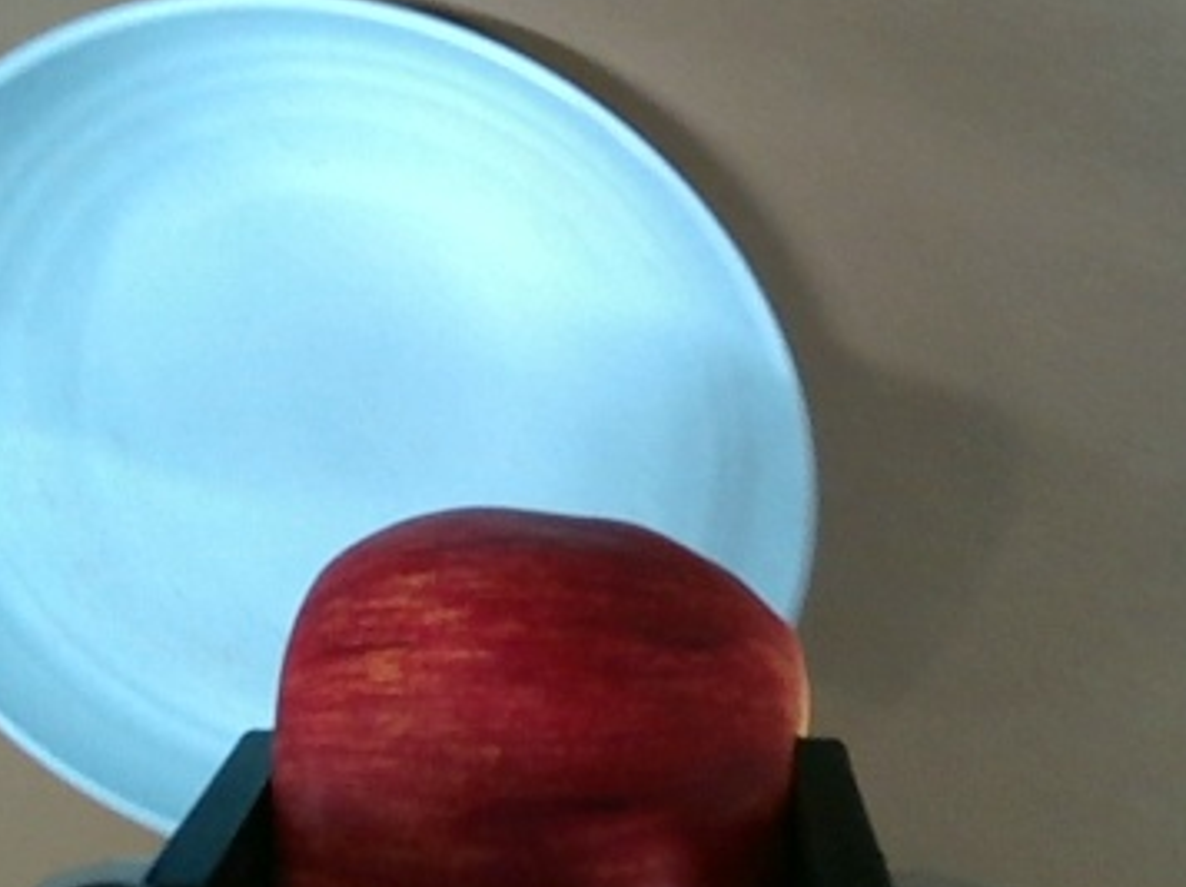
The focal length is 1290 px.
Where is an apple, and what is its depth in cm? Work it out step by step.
Pixel: (539, 712)
Endpoints: (278, 803), (780, 853)
Size in pixels = sqrt((780 - 278)^2 + (853 - 803)^2) = 504 px
Physical size ≈ 5.5 cm
Distance from the camera = focal length * physical size / size in pixels = 1290 * 5.5 / 504 = 14.1 cm
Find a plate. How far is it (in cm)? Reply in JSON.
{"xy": [237, 280], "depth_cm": 26.5}
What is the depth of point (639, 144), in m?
0.23
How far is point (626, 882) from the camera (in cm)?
13.0
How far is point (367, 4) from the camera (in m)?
0.22
